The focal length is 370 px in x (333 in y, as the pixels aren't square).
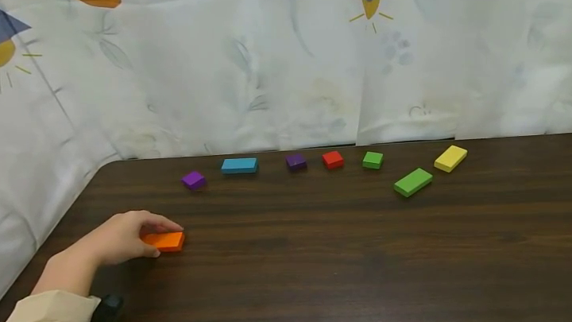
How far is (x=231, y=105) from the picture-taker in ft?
2.172

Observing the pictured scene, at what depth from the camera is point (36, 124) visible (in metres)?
0.586

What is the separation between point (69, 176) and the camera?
0.668 metres

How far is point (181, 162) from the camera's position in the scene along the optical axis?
29.52 inches

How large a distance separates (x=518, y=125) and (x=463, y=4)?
0.282 metres

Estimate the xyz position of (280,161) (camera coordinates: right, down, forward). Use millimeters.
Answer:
(-9, 1, 698)

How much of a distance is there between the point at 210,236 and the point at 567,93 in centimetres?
65.6

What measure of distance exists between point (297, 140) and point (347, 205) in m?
0.192

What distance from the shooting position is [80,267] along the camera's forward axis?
42.7 centimetres

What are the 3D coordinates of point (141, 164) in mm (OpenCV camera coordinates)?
(-283, 8, 760)

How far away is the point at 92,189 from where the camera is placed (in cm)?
69.9

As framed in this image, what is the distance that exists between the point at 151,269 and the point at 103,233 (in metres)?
0.111

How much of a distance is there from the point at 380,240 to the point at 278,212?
0.170 metres

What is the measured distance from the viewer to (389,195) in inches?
23.43

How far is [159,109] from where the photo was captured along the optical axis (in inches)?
26.41

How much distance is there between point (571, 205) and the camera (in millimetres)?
514

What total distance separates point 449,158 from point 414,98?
13.6 cm

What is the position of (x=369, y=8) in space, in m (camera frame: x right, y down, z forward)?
(0.118, -0.237, 0.507)
